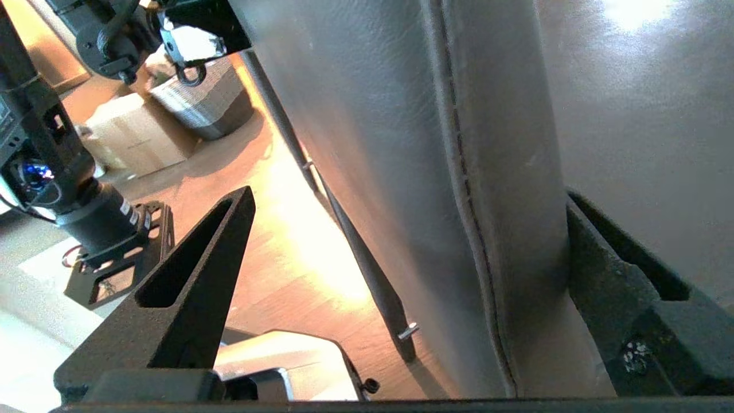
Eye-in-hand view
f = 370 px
distance the spot at (623, 206) and the spot at (732, 207)
[centimetres] Round it. Return JSON. -> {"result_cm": 19}
What depth does the camera see the spot at (686, 265) at in centimetres? Round it. Return JSON. -> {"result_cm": 71}
For this image, is the spot at (680, 257) less than 30 centimetres away from the camera? Return JSON. -> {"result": false}
Estimate depth: the spot at (117, 140). [centimetres] Round it. Return JSON. -> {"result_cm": 184}
What's the camera's distance to the spot at (732, 207) in centimetres? Round it. Return JSON. -> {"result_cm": 76}
How far away does the spot at (623, 206) sit from the point where this was shot in centimetres? Round it. Return JSON. -> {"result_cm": 85}
How far off is the spot at (686, 265) from the spot at (680, 257) in centimetres? Round it. Return JSON. -> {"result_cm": 2}
